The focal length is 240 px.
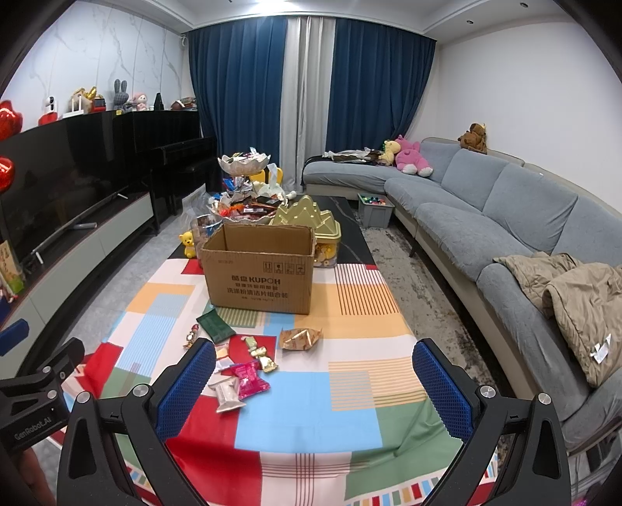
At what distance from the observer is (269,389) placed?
1.219 ft

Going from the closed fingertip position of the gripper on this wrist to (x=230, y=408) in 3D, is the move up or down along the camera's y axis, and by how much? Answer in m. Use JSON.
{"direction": "down", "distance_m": 0.184}

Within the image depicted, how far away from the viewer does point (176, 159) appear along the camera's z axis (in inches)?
65.65

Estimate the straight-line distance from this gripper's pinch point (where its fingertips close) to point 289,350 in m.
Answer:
0.35

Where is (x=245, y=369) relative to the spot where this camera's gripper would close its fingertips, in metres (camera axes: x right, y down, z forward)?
(-0.119, 0.136, 0.239)

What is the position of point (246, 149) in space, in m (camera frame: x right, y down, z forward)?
(-0.812, -1.411, 2.524)

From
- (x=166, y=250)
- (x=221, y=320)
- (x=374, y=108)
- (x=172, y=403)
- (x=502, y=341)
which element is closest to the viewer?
(x=172, y=403)

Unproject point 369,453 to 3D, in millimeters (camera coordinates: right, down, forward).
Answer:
(84, 284, 279)

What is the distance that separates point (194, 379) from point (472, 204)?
2022 millimetres

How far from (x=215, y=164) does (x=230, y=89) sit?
3.159 ft

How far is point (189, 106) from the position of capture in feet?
6.90

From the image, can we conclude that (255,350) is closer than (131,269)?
Yes

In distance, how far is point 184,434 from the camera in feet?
0.90

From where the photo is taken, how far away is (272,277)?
47.2 cm

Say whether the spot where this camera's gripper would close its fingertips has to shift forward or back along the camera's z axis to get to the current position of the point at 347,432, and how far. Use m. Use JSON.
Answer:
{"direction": "forward", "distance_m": 0.181}

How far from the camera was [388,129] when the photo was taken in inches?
98.55

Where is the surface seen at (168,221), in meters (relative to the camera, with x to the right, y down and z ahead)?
(-1.438, -0.460, 2.015)

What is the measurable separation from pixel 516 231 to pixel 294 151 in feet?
7.95

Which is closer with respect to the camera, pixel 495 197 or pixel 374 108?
pixel 495 197

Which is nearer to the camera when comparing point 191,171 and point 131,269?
point 131,269

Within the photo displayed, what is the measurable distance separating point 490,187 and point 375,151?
132.3 centimetres

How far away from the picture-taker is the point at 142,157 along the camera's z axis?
1.42 meters

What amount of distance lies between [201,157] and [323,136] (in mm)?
1445

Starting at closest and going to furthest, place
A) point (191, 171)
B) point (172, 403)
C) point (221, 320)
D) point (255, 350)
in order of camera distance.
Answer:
point (172, 403) < point (255, 350) < point (221, 320) < point (191, 171)

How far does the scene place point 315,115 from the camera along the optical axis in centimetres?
243.3

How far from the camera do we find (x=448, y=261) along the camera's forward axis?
110.5cm

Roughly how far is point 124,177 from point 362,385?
2211 millimetres
